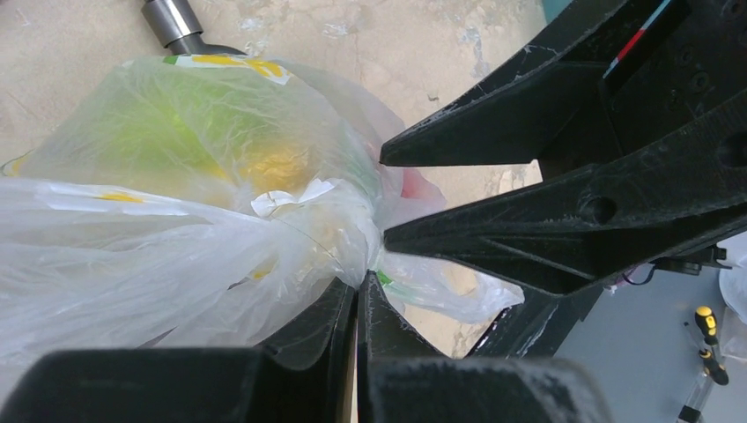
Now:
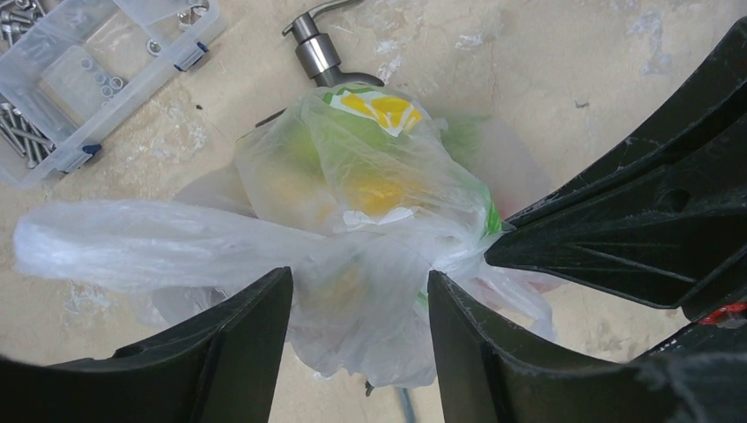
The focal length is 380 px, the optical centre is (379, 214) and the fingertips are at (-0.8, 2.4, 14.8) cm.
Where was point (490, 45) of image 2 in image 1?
[354, 36]
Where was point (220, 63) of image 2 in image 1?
[19, 12]
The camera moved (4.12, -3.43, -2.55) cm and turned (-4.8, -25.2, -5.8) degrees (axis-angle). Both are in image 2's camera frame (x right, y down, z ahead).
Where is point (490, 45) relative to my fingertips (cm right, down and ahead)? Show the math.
Match in image 1: (354, 36)
Lens distortion: small
Without the rotation = (354, 36) rotated by (4.8, 25.2, 5.8) degrees = (554, -15)
Disparity in x = 554 - 490 = 64 px
Pixels from centre = 554 - 379 = 175 px
Depth = (focal length × move right - pixels from centre × move ahead) / disparity = (380 × 4.12 - 175 × (-2.55)) / 64 = (1565.6 - (-446.25)) / 64 = 2011.85 / 64 = 31.4 cm
Right of the camera ≈ 9.2 cm
Down from the camera ≈ -14.1 cm
From the fingertips = (right, down, depth) - fingertips = (9.2, -14.1, 31.4) - (-0.8, 2.4, 14.8) = (10.0, -16.5, 16.6) cm
Between the fingers? no
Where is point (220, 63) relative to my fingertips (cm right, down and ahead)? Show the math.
Match in image 1: (19, 12)
Lens distortion: small
Without the rotation = (19, 12) rotated by (4.8, 25.2, 5.8) degrees = (263, 2)
Disparity in y = 2 - 63 = -61 px
Pixels from centre = 2 - 214 = -212 px
Depth = (focal length × move down - pixels from centre × move ahead) / disparity = (380 × (-3.43) - (-212) × (-2.55)) / (-61) = (-1303.4 - 540.6) / (-61) = -1844 / (-61) = 30.2 cm
Right of the camera ≈ -12.8 cm
Down from the camera ≈ -12.1 cm
From the fingertips = (right, down, depth) - fingertips = (-12.8, -12.1, 30.2) - (-0.8, 2.4, 14.8) = (-12.0, -14.5, 15.4) cm
Between the fingers? no
